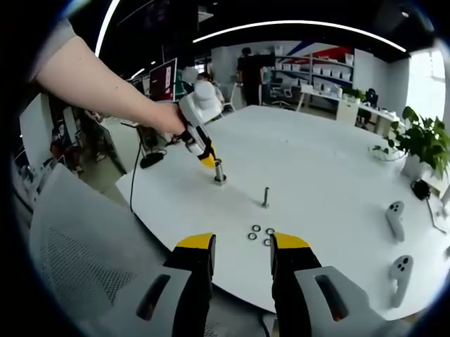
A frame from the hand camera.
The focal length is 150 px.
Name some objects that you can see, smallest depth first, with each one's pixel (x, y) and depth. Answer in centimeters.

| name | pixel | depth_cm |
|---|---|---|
| metal bolt | [220, 178] | 40.2 |
| computer monitor | [162, 78] | 63.0 |
| white shelf unit | [311, 60] | 346.7 |
| office chair | [285, 90] | 402.6 |

